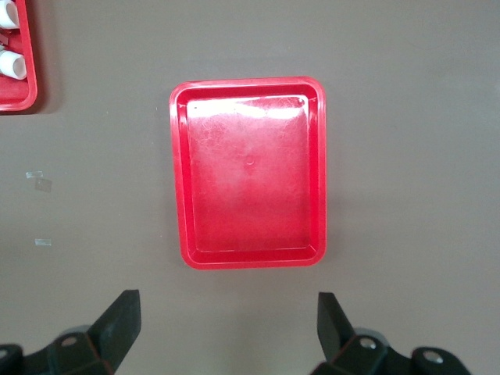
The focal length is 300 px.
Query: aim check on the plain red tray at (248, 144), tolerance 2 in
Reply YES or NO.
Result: NO.
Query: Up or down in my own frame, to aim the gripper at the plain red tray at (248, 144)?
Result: Up.
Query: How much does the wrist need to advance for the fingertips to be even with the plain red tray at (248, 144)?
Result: 15.7 in.
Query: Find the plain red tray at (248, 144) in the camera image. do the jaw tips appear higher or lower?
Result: Lower.
